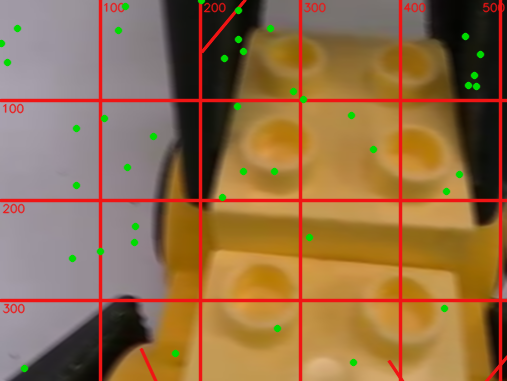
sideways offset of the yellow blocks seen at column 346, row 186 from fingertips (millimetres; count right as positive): +5
